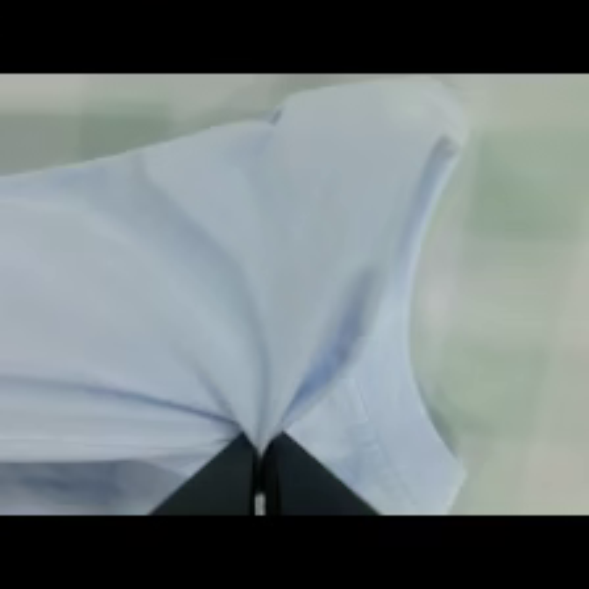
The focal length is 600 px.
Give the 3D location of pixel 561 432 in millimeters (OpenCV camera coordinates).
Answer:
(122, 42, 241)

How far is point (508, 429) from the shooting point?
246 millimetres

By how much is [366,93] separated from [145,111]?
0.295ft

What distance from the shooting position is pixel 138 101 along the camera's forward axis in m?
0.250

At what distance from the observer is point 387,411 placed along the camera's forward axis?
25.0 centimetres

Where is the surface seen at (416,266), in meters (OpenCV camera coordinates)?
(0.065, -0.025, 0.242)

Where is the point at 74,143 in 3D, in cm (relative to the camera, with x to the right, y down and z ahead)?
(-7.7, -7.9, 25.9)

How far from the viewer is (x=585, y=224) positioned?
0.743ft

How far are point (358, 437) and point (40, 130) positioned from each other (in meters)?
0.189

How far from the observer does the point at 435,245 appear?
0.239m

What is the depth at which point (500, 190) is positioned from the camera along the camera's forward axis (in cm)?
23.0

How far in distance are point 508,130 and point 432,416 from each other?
0.382 feet

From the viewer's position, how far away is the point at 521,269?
9.22 inches

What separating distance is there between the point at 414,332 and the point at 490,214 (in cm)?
5.4

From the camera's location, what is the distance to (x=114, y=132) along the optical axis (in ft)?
0.833

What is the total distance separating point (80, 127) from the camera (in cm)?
25.8

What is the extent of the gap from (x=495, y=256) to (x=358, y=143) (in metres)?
0.069

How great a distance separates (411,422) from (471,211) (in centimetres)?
8.8
